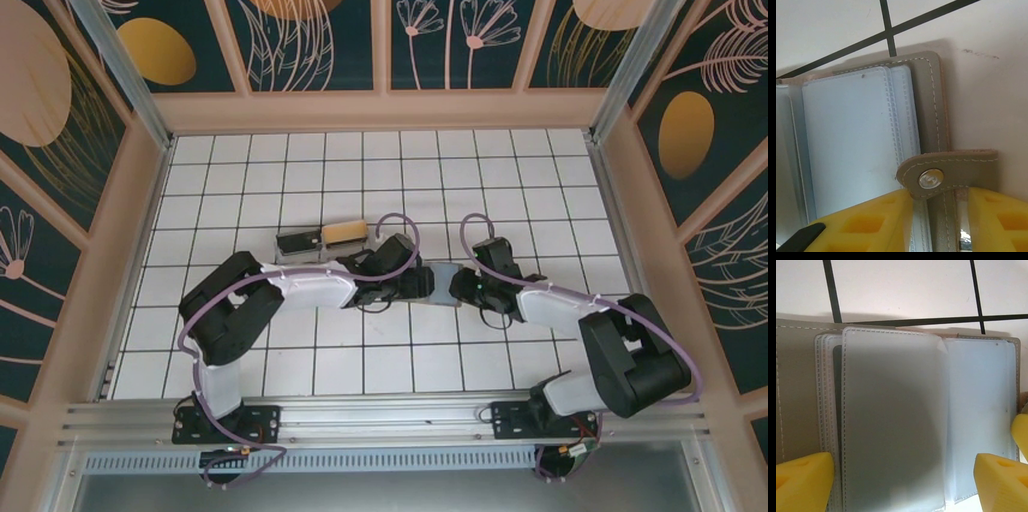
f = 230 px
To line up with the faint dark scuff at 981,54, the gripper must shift right.
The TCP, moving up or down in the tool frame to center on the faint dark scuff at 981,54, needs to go 5.5 cm up.
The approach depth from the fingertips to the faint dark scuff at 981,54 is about 2.2 cm.
